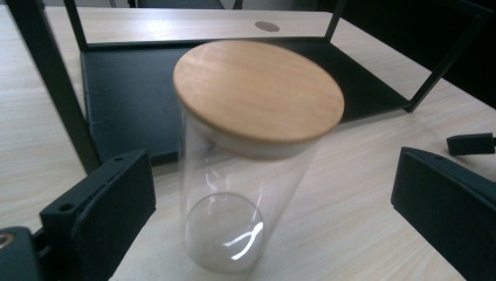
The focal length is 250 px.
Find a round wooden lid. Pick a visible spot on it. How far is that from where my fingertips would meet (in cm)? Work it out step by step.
Where the fingertips would meet: at (269, 157), depth ≈ 11.4 cm
Round wooden lid: at (254, 89), depth ≈ 9.4 cm
Forward = object depth − fingertip depth = 9.4 − 11.4 = -2.0 cm
Right of the fingertips ≈ -0.7 cm
Down from the fingertips ≈ -2.6 cm
Total distance = √(forward² + right² + down²) = √((-2.0)² + (-0.7)² + (-2.6)²) = 3.4 cm
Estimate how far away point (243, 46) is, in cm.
11.7
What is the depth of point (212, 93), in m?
0.088
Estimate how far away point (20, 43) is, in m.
0.306
